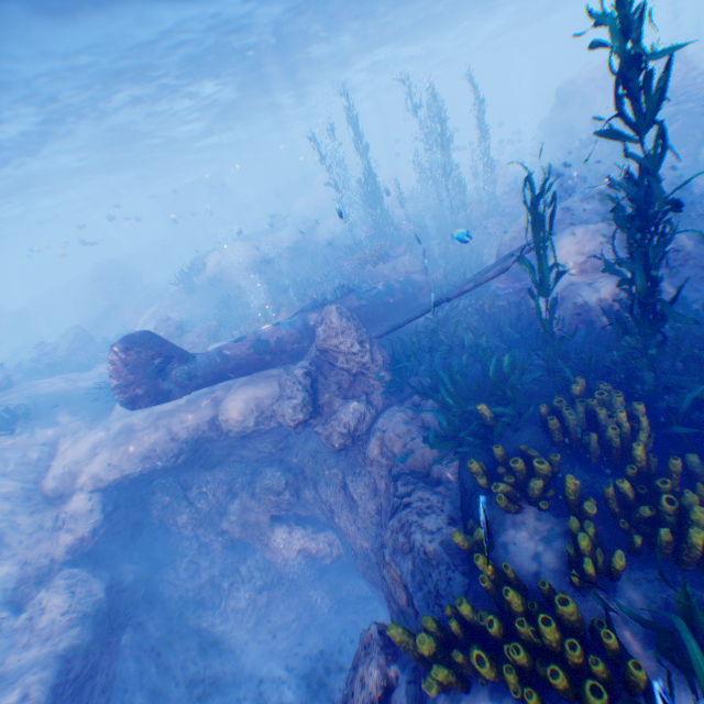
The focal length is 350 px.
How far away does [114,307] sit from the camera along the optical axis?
97.9ft

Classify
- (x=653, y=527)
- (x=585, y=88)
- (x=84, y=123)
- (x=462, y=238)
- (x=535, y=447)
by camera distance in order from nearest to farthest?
(x=653, y=527) < (x=535, y=447) < (x=462, y=238) < (x=84, y=123) < (x=585, y=88)

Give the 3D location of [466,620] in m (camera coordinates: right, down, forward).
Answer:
(1.21, 2.82, 3.69)

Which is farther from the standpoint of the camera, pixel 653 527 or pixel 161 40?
pixel 161 40

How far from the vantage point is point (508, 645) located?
10.4 feet

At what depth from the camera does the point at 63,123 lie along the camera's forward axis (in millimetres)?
19656

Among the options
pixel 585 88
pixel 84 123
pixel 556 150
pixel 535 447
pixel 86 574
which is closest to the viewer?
pixel 535 447

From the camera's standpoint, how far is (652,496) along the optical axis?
13.1 ft

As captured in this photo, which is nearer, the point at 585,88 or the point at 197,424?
the point at 197,424

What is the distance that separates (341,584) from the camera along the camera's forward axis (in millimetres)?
12844

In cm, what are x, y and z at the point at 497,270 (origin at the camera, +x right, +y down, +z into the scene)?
(309, -174, 745)

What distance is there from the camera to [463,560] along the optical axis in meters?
4.82

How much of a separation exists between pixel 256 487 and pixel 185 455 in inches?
94.4

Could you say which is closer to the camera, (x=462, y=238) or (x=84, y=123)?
(x=462, y=238)

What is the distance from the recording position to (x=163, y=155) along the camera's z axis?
35.6m

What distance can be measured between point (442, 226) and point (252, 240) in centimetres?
1779

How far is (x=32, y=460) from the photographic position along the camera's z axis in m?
11.6

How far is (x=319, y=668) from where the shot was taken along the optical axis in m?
13.0

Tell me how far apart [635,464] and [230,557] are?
11455mm

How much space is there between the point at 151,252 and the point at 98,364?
30.0 m

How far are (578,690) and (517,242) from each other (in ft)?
36.3

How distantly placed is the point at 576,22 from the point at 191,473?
83.9 meters

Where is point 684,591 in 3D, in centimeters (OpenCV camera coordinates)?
(278, 200, 294)
